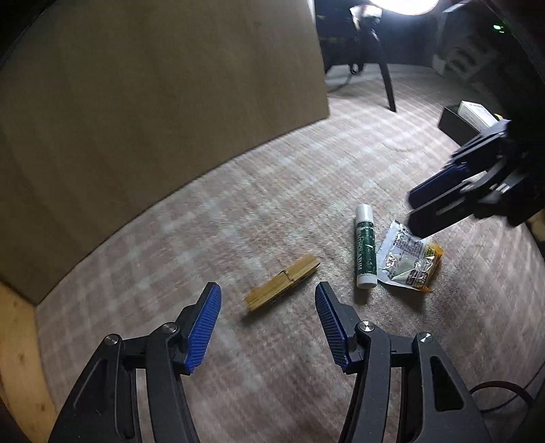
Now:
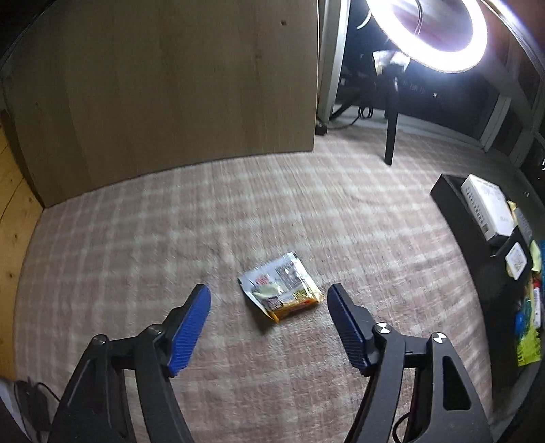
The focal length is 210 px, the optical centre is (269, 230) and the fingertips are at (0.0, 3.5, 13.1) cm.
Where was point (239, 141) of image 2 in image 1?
[259, 125]
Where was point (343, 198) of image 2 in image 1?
[390, 153]
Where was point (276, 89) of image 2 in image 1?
[285, 57]
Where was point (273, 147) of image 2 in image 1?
[294, 122]
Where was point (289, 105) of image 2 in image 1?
[301, 72]
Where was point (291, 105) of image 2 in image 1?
[303, 72]
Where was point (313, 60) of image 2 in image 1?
[307, 17]
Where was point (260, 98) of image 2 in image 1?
[271, 69]
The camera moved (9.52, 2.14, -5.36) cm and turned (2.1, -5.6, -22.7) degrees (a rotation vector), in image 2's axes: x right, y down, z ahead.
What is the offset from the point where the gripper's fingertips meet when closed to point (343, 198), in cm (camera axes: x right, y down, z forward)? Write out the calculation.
Same point in image 1: (390, 153)
Lens distortion: too large to triangulate
Estimated depth ≈ 24.7 cm
Right of the camera ≈ 9.2 cm
Down from the camera ≈ -3.9 cm
From the fingertips = (right, down, depth) - fingertips = (9.2, -3.9, 24.7) - (0.0, 3.5, 13.1) = (9.2, -7.4, 11.6) cm
Would the fingertips close on that exact spot? no
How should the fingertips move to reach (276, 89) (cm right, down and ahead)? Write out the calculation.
Same point in image 1: (285, 57)
Lens distortion: too large to triangulate
Estimated depth ≈ 21.7 cm
Right of the camera ≈ 1.0 cm
Down from the camera ≈ -17.4 cm
From the fingertips = (right, down, depth) - fingertips = (1.0, -17.4, 21.7) - (0.0, 3.5, 13.1) = (1.0, -20.9, 8.6) cm
Would the fingertips close on that exact spot? no
